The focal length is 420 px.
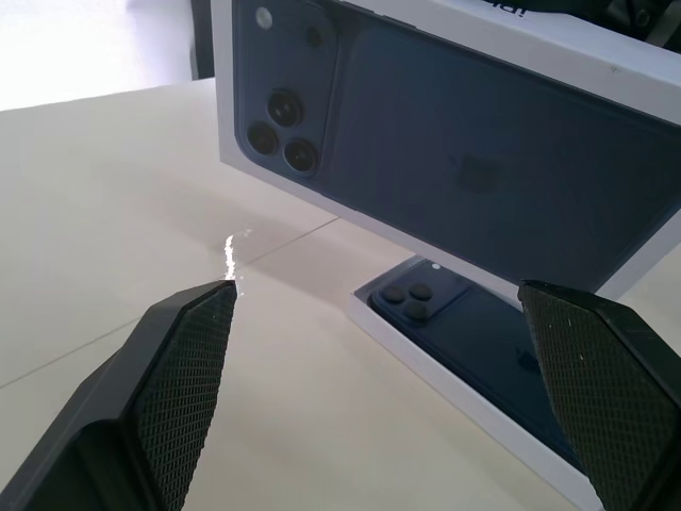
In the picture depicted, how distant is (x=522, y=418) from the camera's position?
21.5cm

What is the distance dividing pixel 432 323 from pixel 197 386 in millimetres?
202

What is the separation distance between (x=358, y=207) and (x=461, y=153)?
5.1 centimetres

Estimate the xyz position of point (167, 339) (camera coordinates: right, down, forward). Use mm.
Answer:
(-29, 13, 69)

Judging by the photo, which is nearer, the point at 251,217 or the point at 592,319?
the point at 592,319

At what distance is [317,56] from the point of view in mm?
148

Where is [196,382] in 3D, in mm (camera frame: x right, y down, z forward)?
(-27, 23, 77)

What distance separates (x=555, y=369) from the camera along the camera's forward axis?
0.087 m

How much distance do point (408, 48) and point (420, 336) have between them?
0.544 feet

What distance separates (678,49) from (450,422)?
0.635ft

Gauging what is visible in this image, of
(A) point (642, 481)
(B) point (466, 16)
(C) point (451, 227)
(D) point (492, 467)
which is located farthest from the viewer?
(D) point (492, 467)

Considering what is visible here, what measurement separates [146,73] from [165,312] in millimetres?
853

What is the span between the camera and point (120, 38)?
2.362ft

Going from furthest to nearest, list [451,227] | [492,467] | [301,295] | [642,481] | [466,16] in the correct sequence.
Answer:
[301,295], [492,467], [451,227], [466,16], [642,481]

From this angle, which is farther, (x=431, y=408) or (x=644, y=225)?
(x=431, y=408)

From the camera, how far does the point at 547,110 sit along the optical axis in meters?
0.125

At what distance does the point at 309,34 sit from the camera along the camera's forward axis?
0.144m

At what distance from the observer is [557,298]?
88mm

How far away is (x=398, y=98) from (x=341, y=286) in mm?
181

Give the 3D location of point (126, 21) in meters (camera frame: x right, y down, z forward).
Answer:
(-0.375, -0.413, 0.716)

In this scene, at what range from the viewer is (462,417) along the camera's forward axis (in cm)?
23.6

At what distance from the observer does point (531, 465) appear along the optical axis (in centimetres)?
21.5

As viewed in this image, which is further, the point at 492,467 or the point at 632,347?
the point at 492,467
